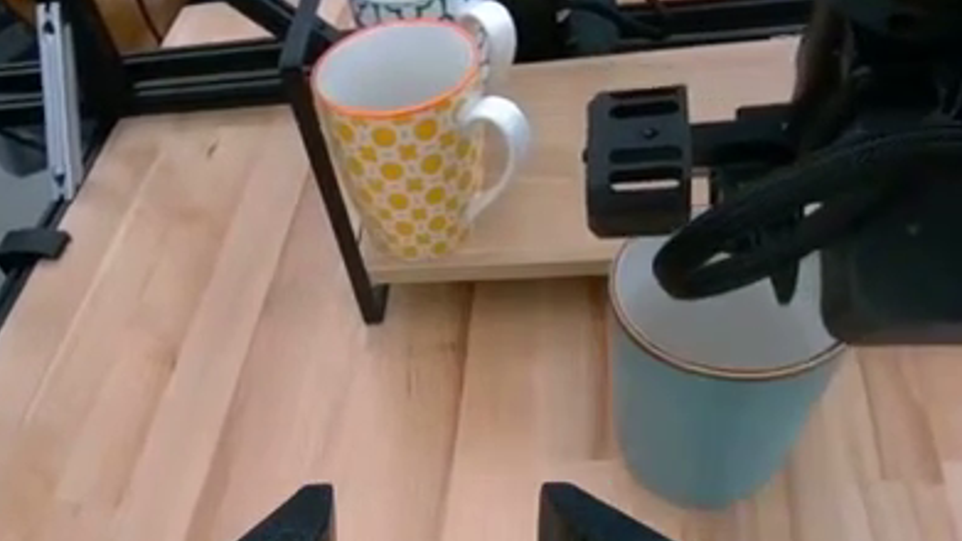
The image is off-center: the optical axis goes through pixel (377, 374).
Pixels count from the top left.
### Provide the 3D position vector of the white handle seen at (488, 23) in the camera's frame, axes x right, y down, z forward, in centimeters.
6.3, -19.0, 43.1

